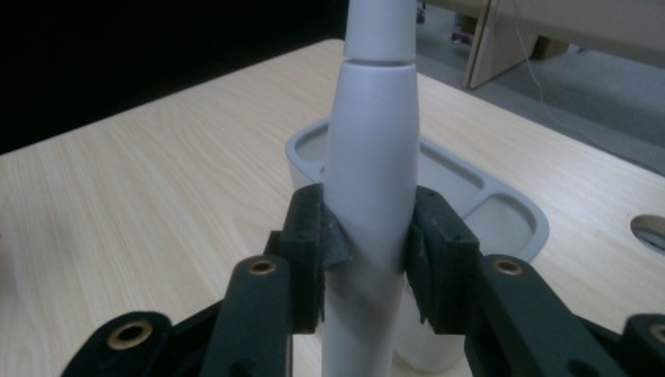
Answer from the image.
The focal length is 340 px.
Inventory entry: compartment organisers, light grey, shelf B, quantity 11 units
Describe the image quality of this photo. Slightly soft and grainy, with dim indoor lighting.
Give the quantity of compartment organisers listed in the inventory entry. The entry lists 11 units of compartment organisers.
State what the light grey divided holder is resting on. The light grey divided holder is on a light wood-grain table.
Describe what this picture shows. A black two-fingered gripper holds a smooth, pale, handle-like object upright in front of a light grey compartmented holder on a wood-grain table.
the white electric toothbrush located at column 370, row 181 vs the surface at column 145, row 274, which is further away The surface at column 145, row 274.
